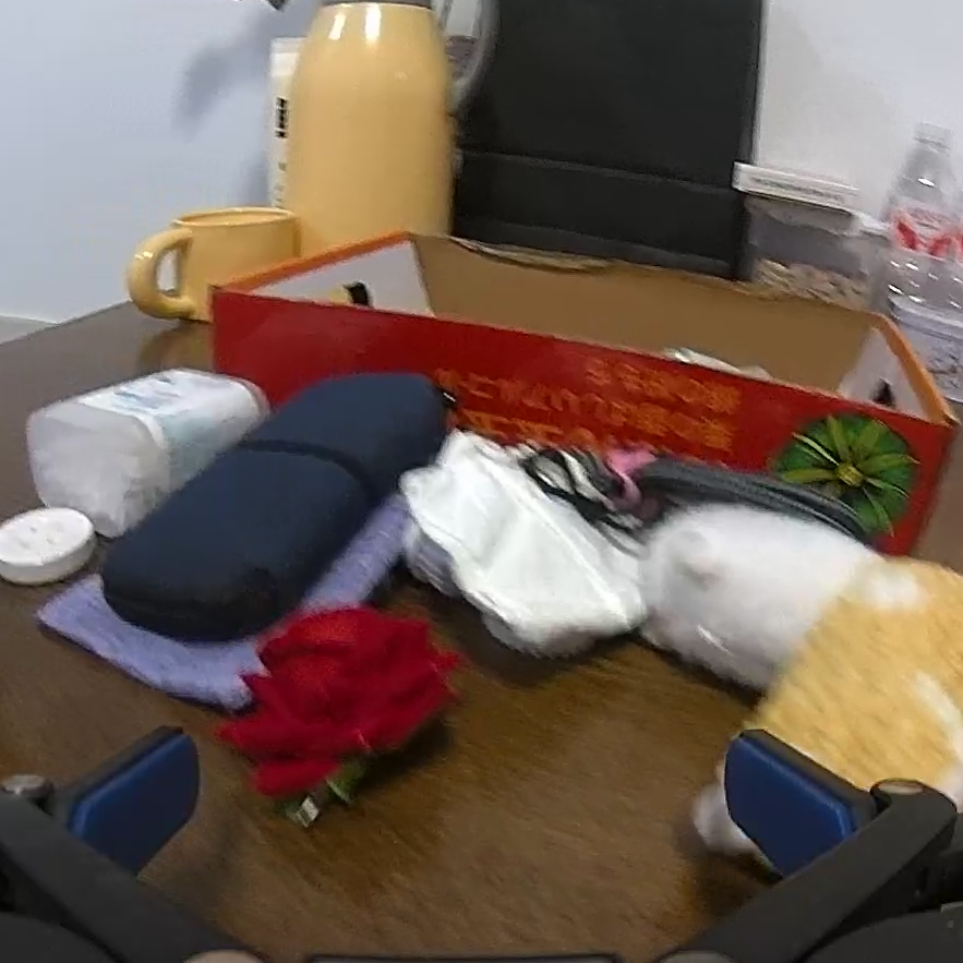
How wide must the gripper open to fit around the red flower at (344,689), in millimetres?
roughly 53 mm

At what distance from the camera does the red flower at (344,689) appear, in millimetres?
roughly 181 mm

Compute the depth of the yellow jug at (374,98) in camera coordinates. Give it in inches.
roughly 21.6 in

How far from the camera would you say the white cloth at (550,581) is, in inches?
roughly 8.9 in

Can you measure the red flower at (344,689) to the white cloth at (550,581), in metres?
roughly 0.071 m

